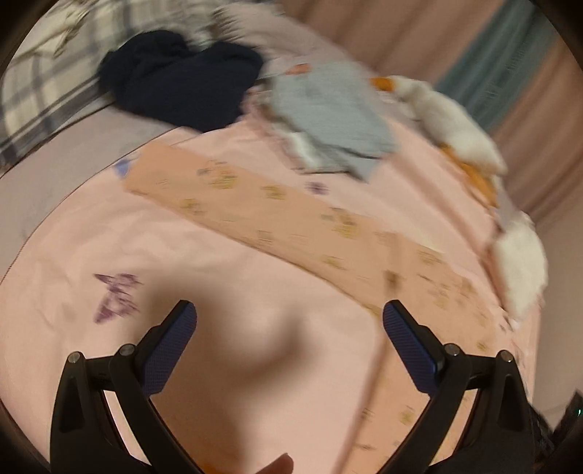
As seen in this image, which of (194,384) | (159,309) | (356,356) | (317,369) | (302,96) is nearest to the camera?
(194,384)

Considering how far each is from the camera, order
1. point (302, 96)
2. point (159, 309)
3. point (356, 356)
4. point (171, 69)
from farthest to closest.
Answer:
point (302, 96), point (171, 69), point (356, 356), point (159, 309)

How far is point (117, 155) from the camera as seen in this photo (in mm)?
213

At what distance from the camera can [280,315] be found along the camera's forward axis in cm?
20.0

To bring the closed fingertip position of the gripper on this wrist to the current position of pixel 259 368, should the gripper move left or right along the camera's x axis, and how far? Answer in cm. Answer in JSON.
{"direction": "left", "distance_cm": 2.8}

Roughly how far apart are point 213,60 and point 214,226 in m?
0.27

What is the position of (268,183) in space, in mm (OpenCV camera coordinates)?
(-31, -71, 285)

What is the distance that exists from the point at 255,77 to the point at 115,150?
0.798 feet

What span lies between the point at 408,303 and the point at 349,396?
15.4 centimetres

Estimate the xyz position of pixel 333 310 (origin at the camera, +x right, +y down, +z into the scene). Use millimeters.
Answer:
(43, 76, 224)

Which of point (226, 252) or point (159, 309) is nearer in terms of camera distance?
point (159, 309)

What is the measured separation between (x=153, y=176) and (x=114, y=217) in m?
0.07

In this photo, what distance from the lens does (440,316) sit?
282mm

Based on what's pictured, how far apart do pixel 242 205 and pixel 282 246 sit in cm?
6.7

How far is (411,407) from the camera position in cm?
18.3

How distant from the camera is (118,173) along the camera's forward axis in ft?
0.67

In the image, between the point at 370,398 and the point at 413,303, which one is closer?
the point at 370,398

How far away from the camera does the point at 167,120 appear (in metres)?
0.26

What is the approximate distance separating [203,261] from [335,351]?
15.5 cm

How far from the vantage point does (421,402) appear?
19.1cm

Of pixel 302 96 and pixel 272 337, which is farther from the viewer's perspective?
pixel 302 96

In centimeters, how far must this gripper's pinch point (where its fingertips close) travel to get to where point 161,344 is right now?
8.0

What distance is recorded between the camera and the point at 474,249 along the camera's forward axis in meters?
0.44

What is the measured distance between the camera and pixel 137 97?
0.23m

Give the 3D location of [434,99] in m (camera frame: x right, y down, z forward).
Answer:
(0.508, -0.496, 0.566)

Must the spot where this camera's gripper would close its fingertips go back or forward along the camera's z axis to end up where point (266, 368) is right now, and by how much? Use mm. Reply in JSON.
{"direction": "forward", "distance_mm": 39}

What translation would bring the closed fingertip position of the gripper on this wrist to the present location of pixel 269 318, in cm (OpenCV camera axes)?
(-2.1, 3.9, 6.4)
